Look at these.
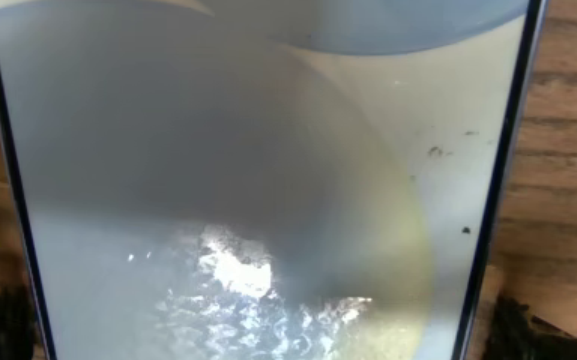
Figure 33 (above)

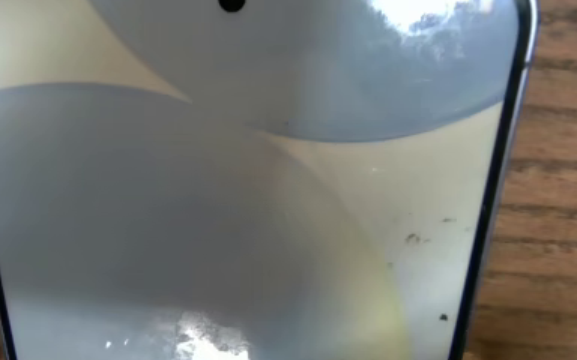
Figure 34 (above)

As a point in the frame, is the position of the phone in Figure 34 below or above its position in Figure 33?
below

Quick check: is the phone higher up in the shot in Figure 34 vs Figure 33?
no

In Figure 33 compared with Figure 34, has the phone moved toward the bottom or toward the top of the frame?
toward the top

